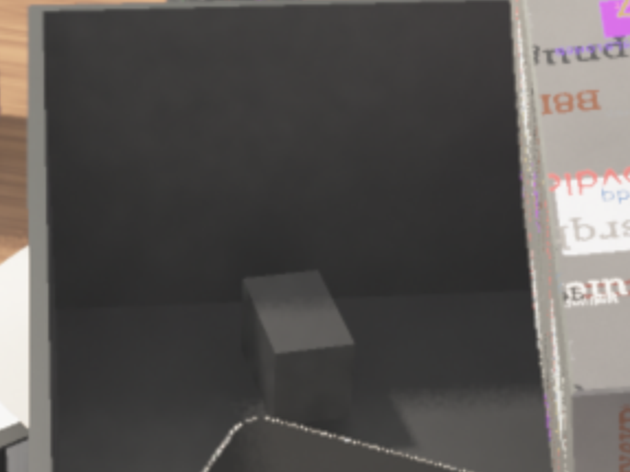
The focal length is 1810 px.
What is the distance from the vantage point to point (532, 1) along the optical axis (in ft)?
1.41

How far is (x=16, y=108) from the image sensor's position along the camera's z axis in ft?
2.58

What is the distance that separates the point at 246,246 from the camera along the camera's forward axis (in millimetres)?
644

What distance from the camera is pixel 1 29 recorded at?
85.5cm

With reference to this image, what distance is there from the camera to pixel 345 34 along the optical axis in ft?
1.99

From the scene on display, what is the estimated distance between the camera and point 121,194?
62.6 centimetres

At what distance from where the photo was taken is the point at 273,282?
2.013 ft

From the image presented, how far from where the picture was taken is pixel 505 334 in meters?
0.65
